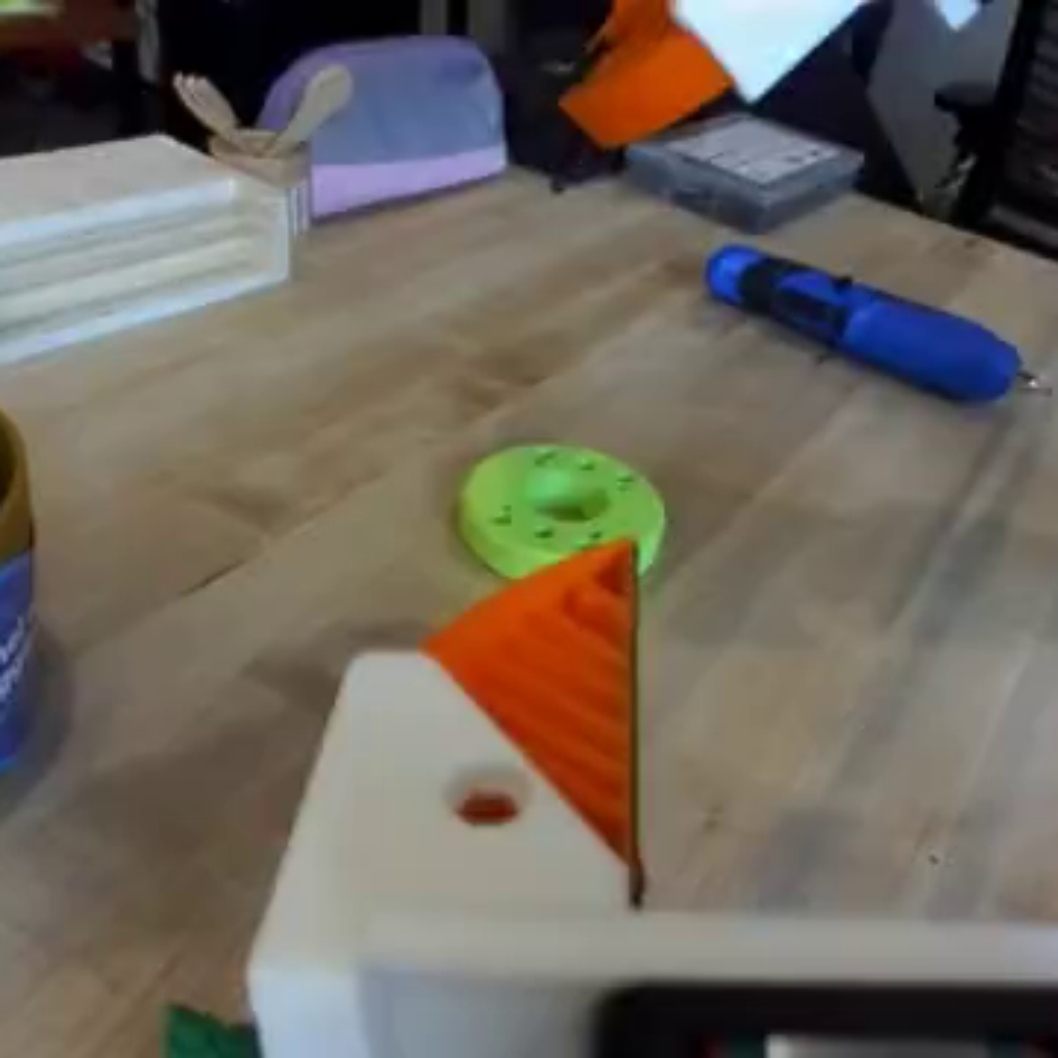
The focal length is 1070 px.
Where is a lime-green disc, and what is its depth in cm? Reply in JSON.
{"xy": [553, 498], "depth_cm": 48.0}
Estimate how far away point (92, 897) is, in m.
0.301
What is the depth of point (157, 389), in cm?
51.5
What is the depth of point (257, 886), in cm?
31.2
